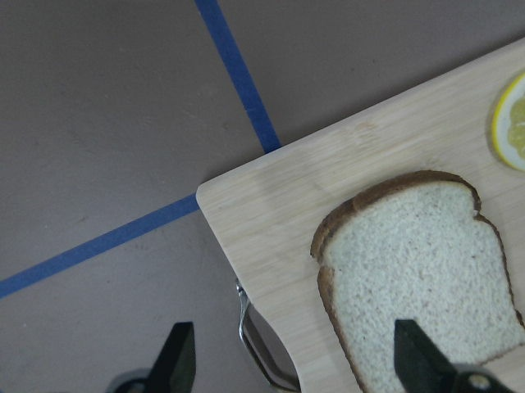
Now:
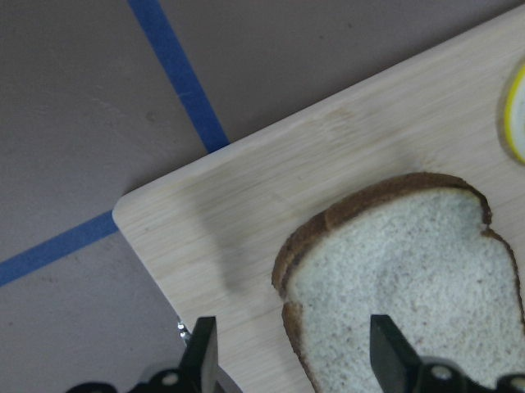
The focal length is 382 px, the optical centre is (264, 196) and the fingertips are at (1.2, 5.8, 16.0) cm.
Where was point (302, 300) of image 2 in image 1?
[334, 265]
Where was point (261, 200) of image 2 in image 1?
[305, 188]
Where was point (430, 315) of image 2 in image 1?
[434, 283]
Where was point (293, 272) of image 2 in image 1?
[328, 243]
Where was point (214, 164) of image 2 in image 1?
[271, 161]
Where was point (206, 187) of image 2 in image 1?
[265, 177]
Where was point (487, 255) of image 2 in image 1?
[479, 235]
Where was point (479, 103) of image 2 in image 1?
[472, 119]
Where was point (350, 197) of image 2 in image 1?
[372, 188]
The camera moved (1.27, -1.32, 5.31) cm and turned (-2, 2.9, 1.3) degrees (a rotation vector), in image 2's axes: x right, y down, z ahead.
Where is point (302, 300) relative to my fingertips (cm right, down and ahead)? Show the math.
Same point in image 1: (334, 265)
Lens distortion: small
With the camera's turn undone = (334, 265) rotated by (2, -2.9, -1.3) degrees = (315, 249)
Parallax in y = 249 − 300 = -51 px
Pixels from centre = 249 − 196 = 53 px
Depth = (focal length × move down − pixels from centre × move ahead) ÷ parallax = (382 × (-1.32) − 53 × 5.31) ÷ (-51) = (-504.24 − 281.43) ÷ (-51) = -785.67 ÷ (-51) = 15.4 cm
Right of the camera = (x − centre x) × depth ÷ focal length = (302 − 264) × 15.4 ÷ 382 = 1.5 cm
Down from the camera = (y − centre y) × depth ÷ focal length = (300 − 196) × 15.4 ÷ 382 = 4.2 cm
Offset = (right, down, depth) − fingertips = (1.5, 4.2, 15.4) − (1.2, 5.8, 16.0) = (0.3, -1.6, -0.6) cm
Between the fingers? maybe
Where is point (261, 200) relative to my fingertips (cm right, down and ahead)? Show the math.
Same point in image 1: (305, 188)
Lens distortion: small
With the camera's turn undone = (305, 188) rotated by (2, -2.9, -1.3) degrees = (285, 174)
Parallax in y = 174 − 200 = -26 px
Pixels from centre = 174 − 196 = -22 px
Depth = (focal length × move down − pixels from centre × move ahead) ÷ parallax = (382 × (-1.32) − (-22) × 5.31) ÷ (-26) = (-504.24 − (-116.82)) ÷ (-26) = -387.42 ÷ (-26) = 14.9 cm
Right of the camera = (x − centre x) × depth ÷ focal length = (261 − 264) × 14.9 ÷ 382 = -0.1 cm
Down from the camera = (y − centre y) × depth ÷ focal length = (200 − 196) × 14.9 ÷ 382 = 0.2 cm
Offset = (right, down, depth) − fingertips = (-0.1, 0.2, 14.9) − (1.2, 5.8, 16.0) = (-1.3, -5.6, -1.1) cm
Between the fingers? no
